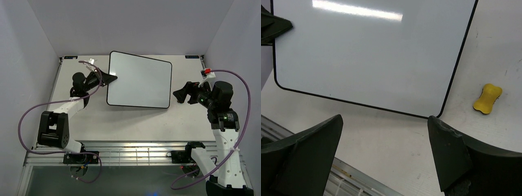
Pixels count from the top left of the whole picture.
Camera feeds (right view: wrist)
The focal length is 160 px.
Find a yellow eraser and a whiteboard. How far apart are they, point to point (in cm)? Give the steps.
Yellow eraser: at (487, 98), depth ≈ 37.0 cm
Whiteboard: at (371, 53), depth ≈ 34.0 cm
Difference in the image plane ≈ 28.4 cm
Depth difference = 37.0 − 34.0 = 3.0 cm
Total distance = √(difference in the image plane² + depth difference²) = √(28.4² + 3.0²) = 28.6 cm
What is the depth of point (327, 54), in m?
0.351
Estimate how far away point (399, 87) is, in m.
0.359
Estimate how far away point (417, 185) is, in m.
0.389
